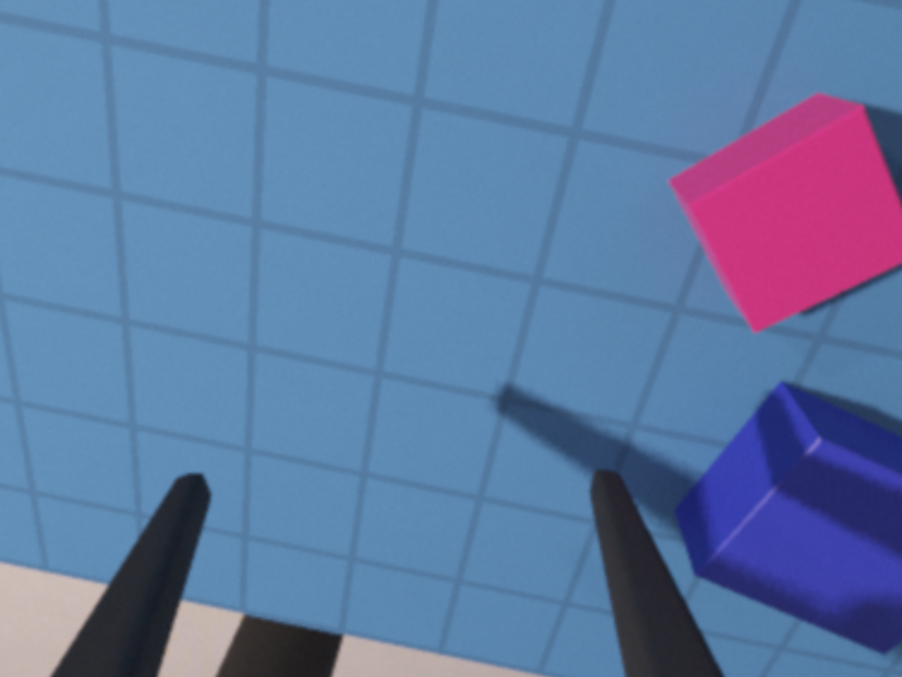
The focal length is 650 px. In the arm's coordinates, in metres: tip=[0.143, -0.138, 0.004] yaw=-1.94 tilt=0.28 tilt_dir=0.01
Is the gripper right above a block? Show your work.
Block: at (797, 210)
Where the gripper would land: (436, 340)
Error right in the image ≈ 0.084 m
Error up in the image ≈ 0.048 m
Image right, in the arm's axes = (cos(yaw), sin(yaw)) = (cos(-1.94), sin(-1.94)) = (-0.361, -0.933)
Image up, in the arm's axes = (-sin(yaw), cos(yaw)) = (0.933, -0.361)
Move = error right × image right + error up × image up = 0.084 × (-0.361, -0.933) + 0.048 × (0.933, -0.361) = (0.014, -0.096) m
Goal = tip + move = (0.143, -0.138) + (0.014, -0.096) = (0.157, -0.234) m
Distance to move = √(0.014² + (-0.096)²) = 0.097 m
Lined up (within 0.02 m)? 0.097 ≥ 0.02, so no
